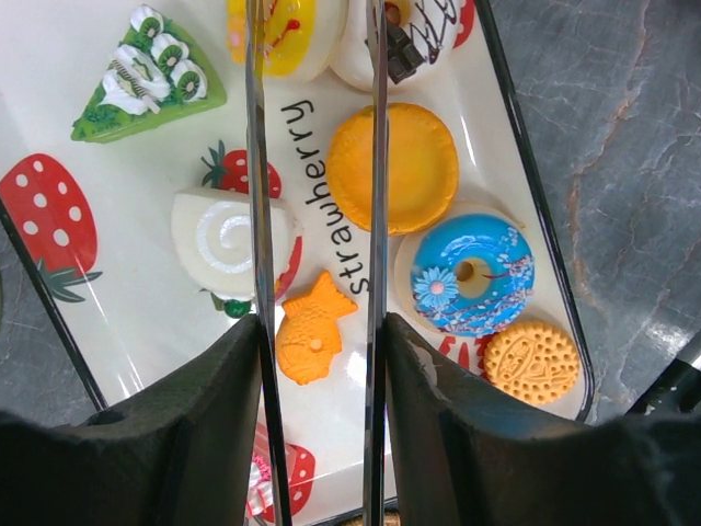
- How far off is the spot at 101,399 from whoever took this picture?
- About 26 cm.
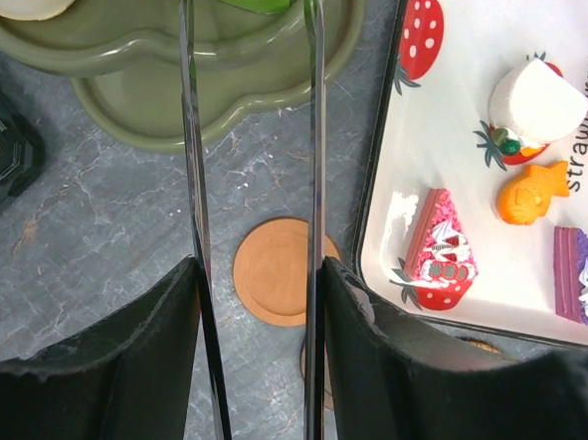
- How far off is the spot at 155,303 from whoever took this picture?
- About 10 cm.
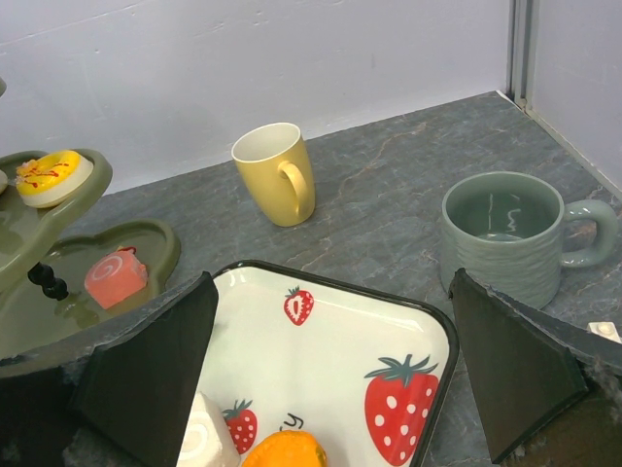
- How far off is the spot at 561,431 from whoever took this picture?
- About 8 cm.
